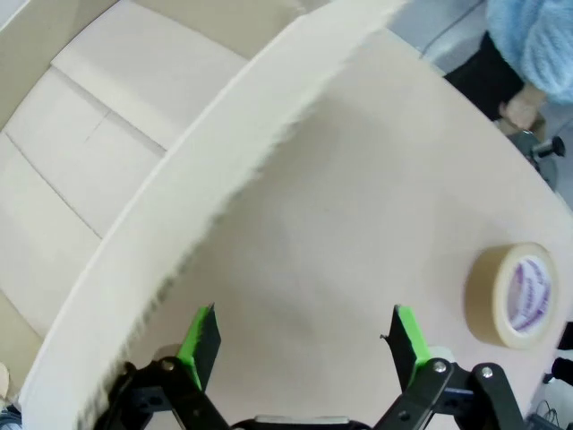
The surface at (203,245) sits 10.3 inches from the camera.
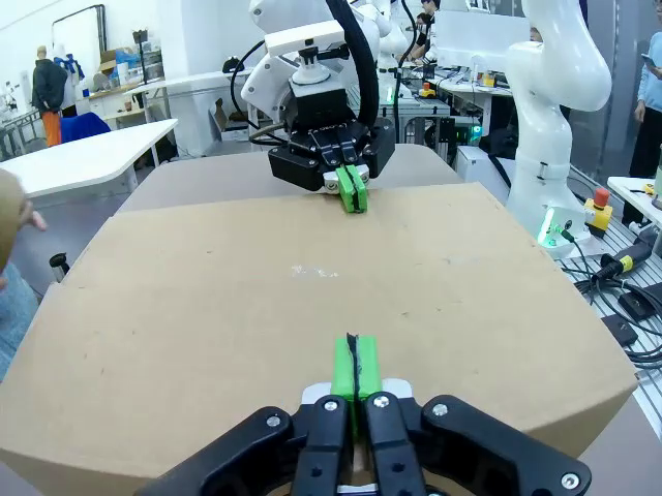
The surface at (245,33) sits 144.5 inches from the camera.
